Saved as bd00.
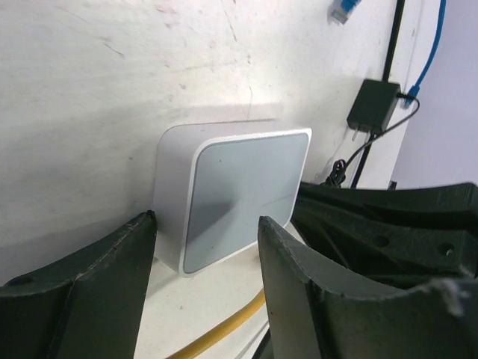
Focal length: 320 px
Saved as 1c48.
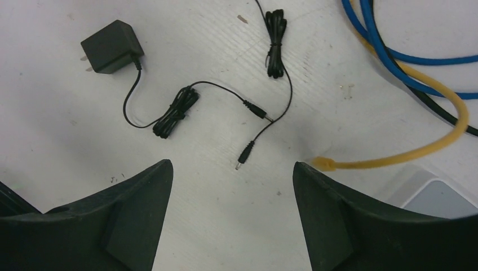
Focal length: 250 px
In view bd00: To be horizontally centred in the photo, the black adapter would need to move left.
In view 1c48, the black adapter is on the left.
